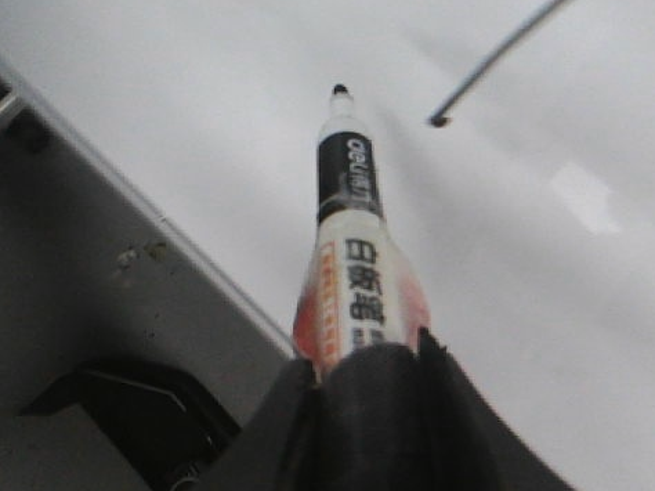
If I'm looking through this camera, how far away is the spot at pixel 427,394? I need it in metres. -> Roughly 0.098 m from the viewpoint.
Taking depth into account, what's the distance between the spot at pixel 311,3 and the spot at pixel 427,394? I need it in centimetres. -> 17.6 cm
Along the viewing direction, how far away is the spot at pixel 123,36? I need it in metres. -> Roughly 0.333 m.
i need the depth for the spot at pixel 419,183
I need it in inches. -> Estimated at 9.9 in.
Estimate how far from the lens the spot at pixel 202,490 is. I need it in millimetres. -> It's 77 mm away.
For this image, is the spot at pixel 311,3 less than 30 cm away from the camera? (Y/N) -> Y
